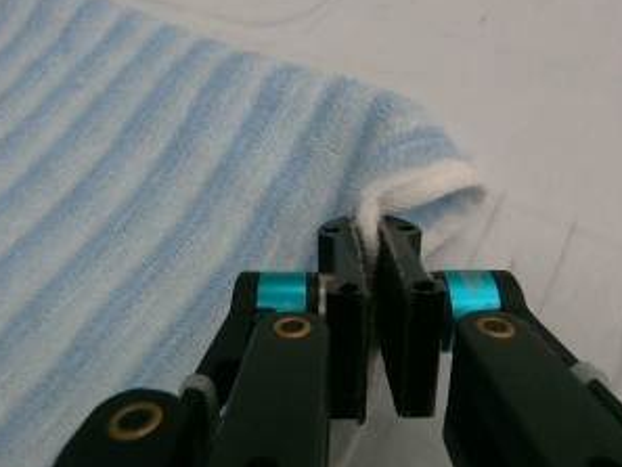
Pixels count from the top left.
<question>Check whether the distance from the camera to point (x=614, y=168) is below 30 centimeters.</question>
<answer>Yep.</answer>
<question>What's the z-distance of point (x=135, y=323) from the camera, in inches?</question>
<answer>The z-distance from the camera to point (x=135, y=323) is 4.8 inches.</answer>
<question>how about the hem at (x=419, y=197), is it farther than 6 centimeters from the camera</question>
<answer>Yep.</answer>
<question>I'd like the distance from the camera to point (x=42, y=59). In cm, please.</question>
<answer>The range from the camera to point (x=42, y=59) is 18.0 centimeters.</answer>
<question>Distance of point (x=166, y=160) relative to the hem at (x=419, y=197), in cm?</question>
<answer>The Euclidean distance from the hem at (x=419, y=197) to point (x=166, y=160) measures 8.6 centimeters.</answer>
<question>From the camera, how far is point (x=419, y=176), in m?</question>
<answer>The camera sees point (x=419, y=176) at a depth of 0.103 meters.</answer>
